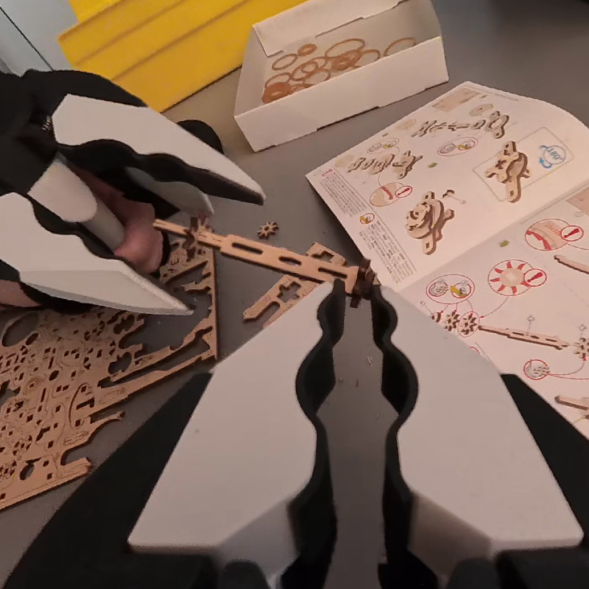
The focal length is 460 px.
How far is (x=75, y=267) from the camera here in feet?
0.587

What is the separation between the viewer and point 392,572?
0.160 metres

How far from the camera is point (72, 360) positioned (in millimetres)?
327

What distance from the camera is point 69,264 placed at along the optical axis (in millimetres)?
181

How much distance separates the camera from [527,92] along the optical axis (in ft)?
0.979

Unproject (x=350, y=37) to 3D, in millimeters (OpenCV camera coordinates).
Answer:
(61, -253, 468)

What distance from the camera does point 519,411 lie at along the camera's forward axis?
78mm

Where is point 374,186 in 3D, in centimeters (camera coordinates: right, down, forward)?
(5.2, -6.6, 28.5)

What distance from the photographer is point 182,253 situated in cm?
34.7

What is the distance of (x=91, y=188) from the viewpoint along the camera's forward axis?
24.7 centimetres

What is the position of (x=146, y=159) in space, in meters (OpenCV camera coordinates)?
(-0.055, -0.052, 0.196)

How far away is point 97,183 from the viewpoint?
0.823 feet
